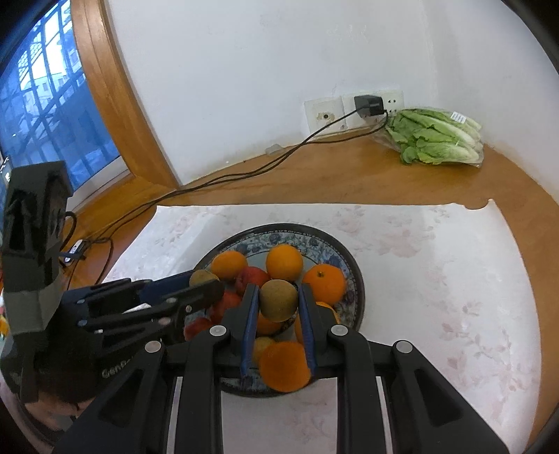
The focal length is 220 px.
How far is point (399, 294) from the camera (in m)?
0.162
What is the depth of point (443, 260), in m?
0.167
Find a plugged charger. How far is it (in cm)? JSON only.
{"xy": [367, 104], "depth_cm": 34.9}
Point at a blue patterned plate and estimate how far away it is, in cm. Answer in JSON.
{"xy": [317, 246], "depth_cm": 21.3}
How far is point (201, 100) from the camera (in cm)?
36.2
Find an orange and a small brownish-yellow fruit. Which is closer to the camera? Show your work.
Orange: pixel (327, 279), depth ≈ 15.8 cm
Small brownish-yellow fruit: pixel (278, 295), depth ≈ 11.2 cm
Depths: 11.2 < 15.8
Closer: small brownish-yellow fruit
